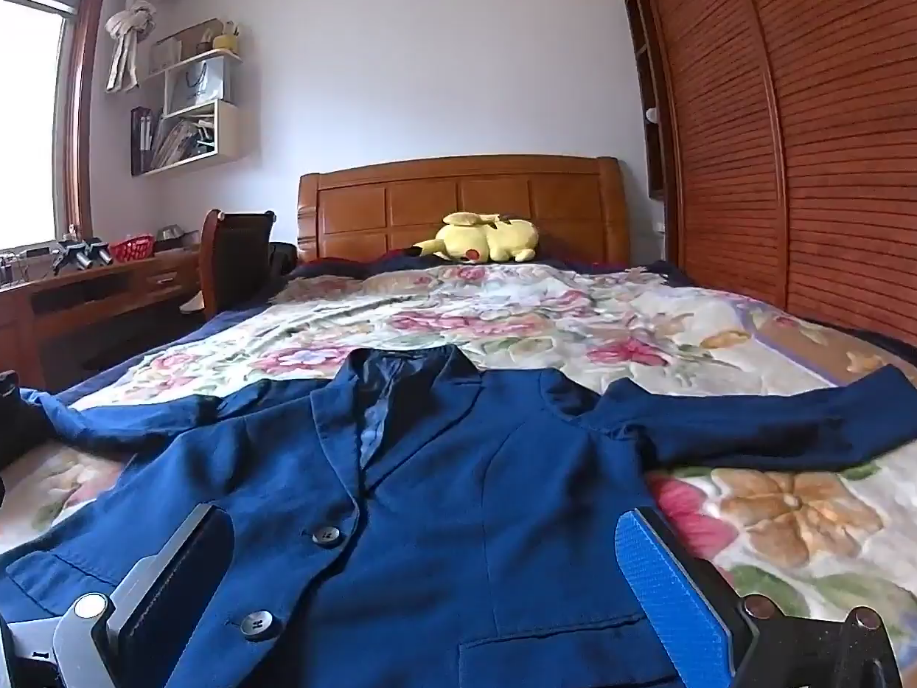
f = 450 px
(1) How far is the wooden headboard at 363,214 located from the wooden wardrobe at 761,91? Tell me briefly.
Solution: Around 157.1 cm, point to point.
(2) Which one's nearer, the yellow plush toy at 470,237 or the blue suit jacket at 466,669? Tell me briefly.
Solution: The blue suit jacket is nearer the lens.
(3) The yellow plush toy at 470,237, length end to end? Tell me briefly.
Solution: I'd say 36.9 cm.
